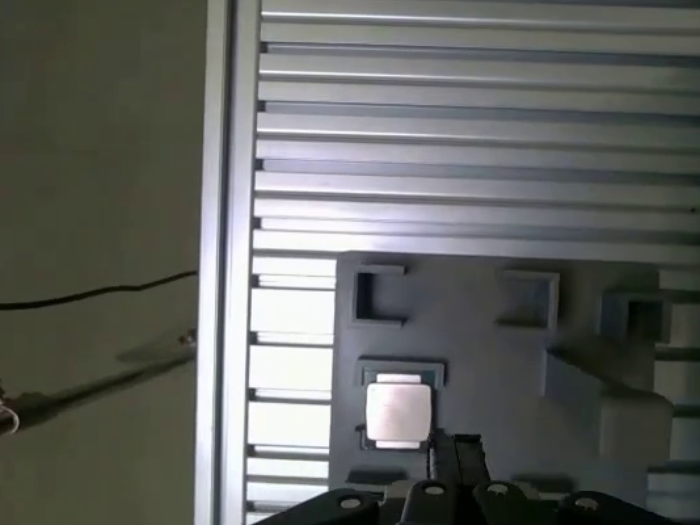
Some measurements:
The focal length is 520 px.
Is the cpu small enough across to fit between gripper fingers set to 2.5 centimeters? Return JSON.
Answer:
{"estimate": false}
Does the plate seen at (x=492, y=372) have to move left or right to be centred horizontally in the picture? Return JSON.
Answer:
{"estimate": "left"}
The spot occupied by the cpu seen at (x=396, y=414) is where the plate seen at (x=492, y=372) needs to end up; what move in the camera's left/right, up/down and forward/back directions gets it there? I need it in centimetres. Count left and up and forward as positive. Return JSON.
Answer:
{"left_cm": 6.4, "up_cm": -2.5, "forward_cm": -1.4}
